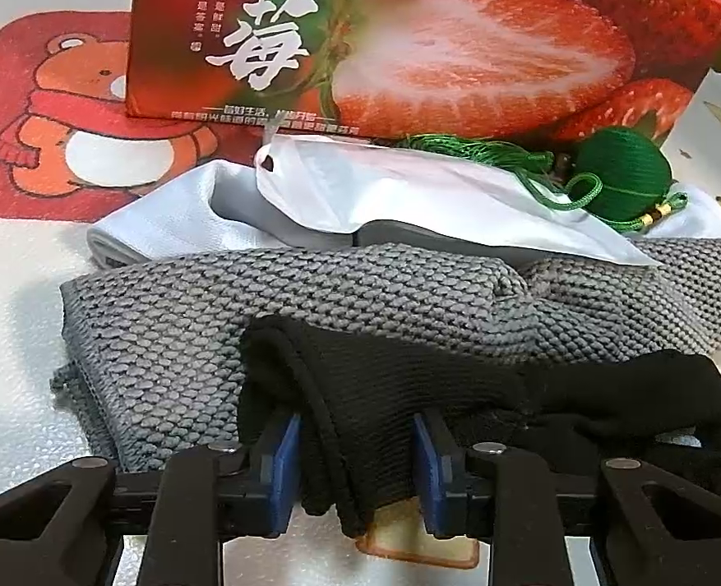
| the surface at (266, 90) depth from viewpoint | 249 millimeters |
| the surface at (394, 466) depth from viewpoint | 140 millimeters |
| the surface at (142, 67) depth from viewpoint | 227 millimeters |
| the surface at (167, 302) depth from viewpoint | 150 millimeters |
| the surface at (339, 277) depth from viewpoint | 164 millimeters |
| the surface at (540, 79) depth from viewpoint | 271 millimeters |
